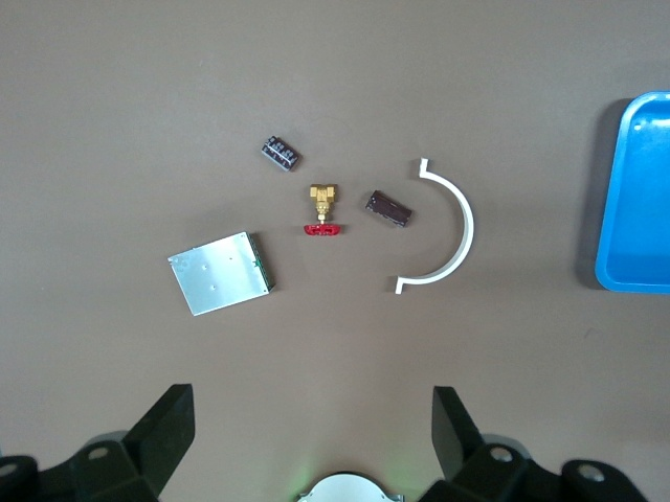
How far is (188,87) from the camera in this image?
0.583m

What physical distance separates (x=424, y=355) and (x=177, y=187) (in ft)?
1.526

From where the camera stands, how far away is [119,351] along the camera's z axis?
694mm

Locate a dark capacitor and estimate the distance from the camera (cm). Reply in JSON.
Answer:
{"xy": [281, 153], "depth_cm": 56.7}

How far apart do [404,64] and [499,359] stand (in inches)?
18.17

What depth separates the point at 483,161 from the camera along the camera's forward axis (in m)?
0.569

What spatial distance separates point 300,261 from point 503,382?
373mm

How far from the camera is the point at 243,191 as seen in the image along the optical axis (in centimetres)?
61.1

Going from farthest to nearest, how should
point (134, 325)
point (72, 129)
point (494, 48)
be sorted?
point (134, 325)
point (72, 129)
point (494, 48)

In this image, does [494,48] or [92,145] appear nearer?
[494,48]

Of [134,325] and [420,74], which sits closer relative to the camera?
[420,74]

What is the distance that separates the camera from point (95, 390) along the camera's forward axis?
0.718 metres

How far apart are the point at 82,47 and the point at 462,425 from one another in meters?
0.712

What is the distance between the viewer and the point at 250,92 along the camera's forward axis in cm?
57.8

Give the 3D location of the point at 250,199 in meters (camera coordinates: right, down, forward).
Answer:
(-0.132, -0.085, 0.613)

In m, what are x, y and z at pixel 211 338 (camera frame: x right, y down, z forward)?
(-0.210, 0.138, 0.673)

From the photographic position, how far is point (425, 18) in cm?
53.4

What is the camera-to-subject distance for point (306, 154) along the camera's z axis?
1.936 ft
